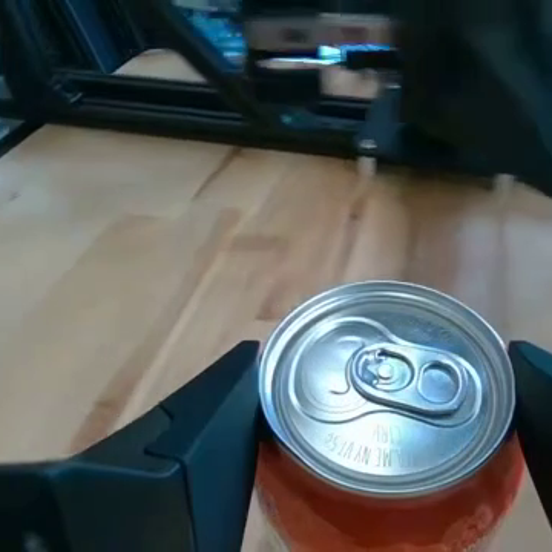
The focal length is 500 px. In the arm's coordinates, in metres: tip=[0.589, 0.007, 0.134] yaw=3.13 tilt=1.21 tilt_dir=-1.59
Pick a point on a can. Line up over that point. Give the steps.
Can: pixel (390, 474)
Spot straight below the gripper: (396, 362)
Error right in the image ≈ -0.003 m
Error up in the image ≈ -0.027 m
Image right, in the arm's axes = (cos(yaw), sin(yaw)) = (cos(3.13), sin(3.13)) = (-1.000, 0.012)
Image up, in the arm's axes = (-sin(yaw), cos(yaw)) = (-0.012, -1.000)
Move = error right × image right + error up × image up = -0.003 × (-1.000, 0.012) + (-0.027) × (-0.012, -1.000) = (0.003, 0.027) m
Goal = tip + move = (0.589, 0.007) + (0.003, 0.027) = (0.592, 0.034) m
Distance to move = √(0.003² + 0.027²) = 0.027 m
Lined up already (within 0.02 m)? 0.027 ≥ 0.02, so no
